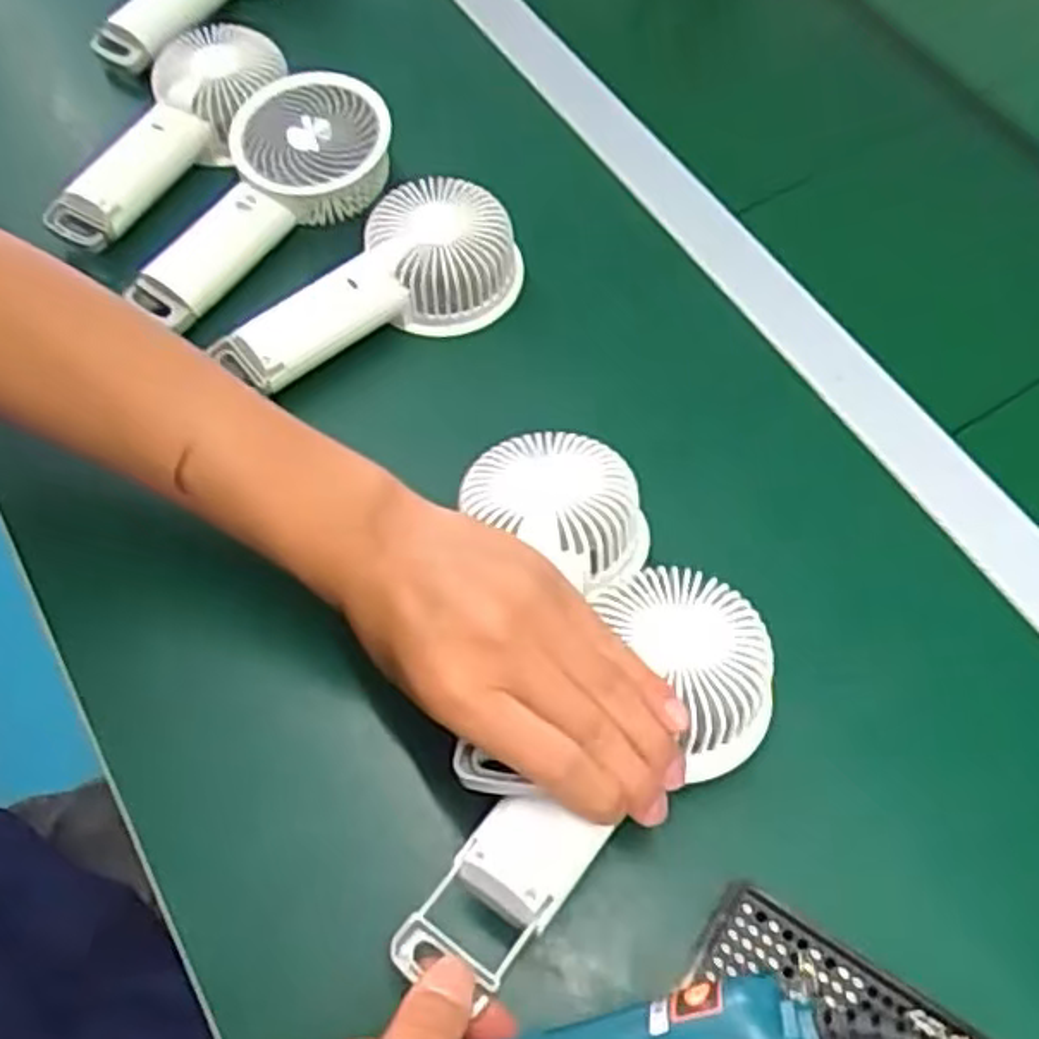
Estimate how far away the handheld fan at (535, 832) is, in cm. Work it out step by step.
Edge pixels: (725, 582), (489, 994)
True size ≈ 18.3 cm
Size in the image = √((725 - 489)² + (994 - 582)²) = 475 px
Focal length ≈ 970 px
Depth = focal length × true size / size in the image = 970 × 18.3 / 475 = 37.4 cm
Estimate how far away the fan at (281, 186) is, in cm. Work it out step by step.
Edge pixels: (341, 73), (177, 333)
True size ≈ 17.4 cm
Size in the image = √((341 - 177)² + (333 - 73)²) = 307 px
Depth = focal length × true size / size in the image = 970 × 17.4 / 307 = 55.0 cm
